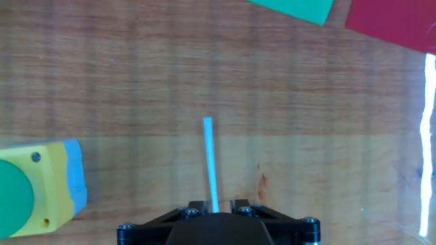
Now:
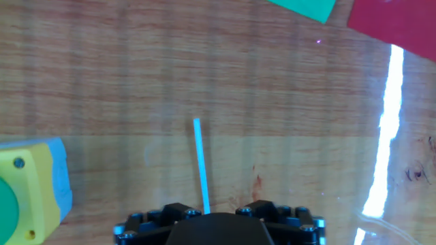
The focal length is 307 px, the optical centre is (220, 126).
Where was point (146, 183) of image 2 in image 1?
[155, 182]
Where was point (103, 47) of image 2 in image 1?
[114, 56]
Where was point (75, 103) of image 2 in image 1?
[91, 107]
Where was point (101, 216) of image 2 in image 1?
[114, 214]
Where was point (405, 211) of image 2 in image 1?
[419, 212]
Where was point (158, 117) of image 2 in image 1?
[165, 119]
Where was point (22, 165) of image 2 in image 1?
[39, 159]
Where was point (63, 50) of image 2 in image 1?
[80, 60]
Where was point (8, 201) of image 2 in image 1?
[25, 189]
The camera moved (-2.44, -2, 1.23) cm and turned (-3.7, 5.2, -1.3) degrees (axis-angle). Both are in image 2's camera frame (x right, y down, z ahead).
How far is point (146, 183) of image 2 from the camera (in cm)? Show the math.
In image 1: (155, 182)
Lens distortion: small
Without the rotation = (155, 182) rotated by (3.7, -5.2, 1.3) degrees = (125, 161)
Disparity in y = 161 - 183 = -22 px
Pixels from centre = 161 - 126 = 35 px
Depth = (focal length * move down - pixels from centre * move ahead) / disparity = (307 * (-2) - 35 * 1.23) / (-22) = (-614 - 43.05) / (-22) = -657.05 / (-22) = 29.9 cm
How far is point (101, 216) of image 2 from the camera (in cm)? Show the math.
In image 1: (114, 214)
Lens distortion: small
Without the rotation = (114, 214) rotated by (3.7, -5.2, 1.3) degrees = (82, 193)
Disparity in y = 193 - 216 = -23 px
Pixels from centre = 193 - 126 = 67 px
Depth = (focal length * move down - pixels from centre * move ahead) / disparity = (307 * (-2) - 67 * 1.23) / (-23) = (-614 - 82.41) / (-23) = -696.41 / (-23) = 30.3 cm
